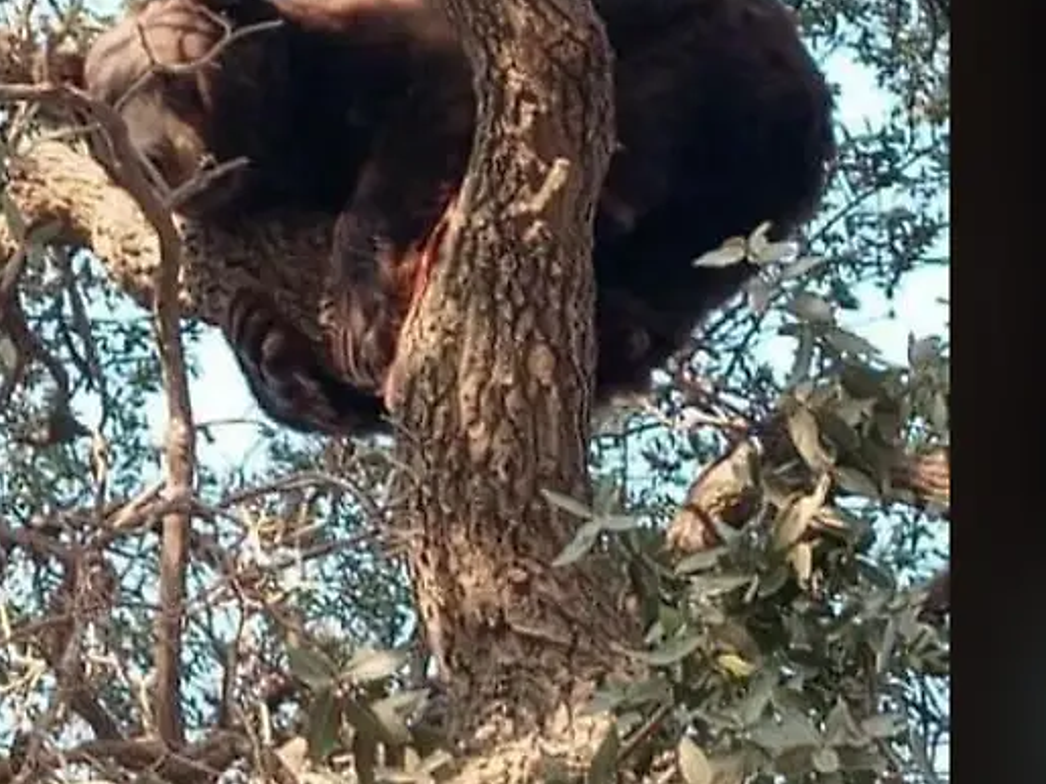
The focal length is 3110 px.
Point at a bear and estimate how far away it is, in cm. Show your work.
Location: (407, 147)
Opposite edges: (143, 153), (829, 139)
Apparent size = √((829 − 143)² + (153 − 139)²) = 686 px
True size ≈ 109.0 cm
Depth = focal length × true size ÷ apparent size = 3110 × 109.0 ÷ 686 = 494.2 cm
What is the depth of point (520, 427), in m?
4.920
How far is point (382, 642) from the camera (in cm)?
493.1
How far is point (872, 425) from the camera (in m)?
4.828
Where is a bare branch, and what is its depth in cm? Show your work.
Location: (175, 411)
Opposite edges: (106, 104), (183, 738)
Apparent size = √((183 − 106)² + (738 − 104)²) = 639 px
True size ≈ 100.9 cm
Depth = focal length × true size ÷ apparent size = 3110 × 100.9 ÷ 639 = 491.1 cm
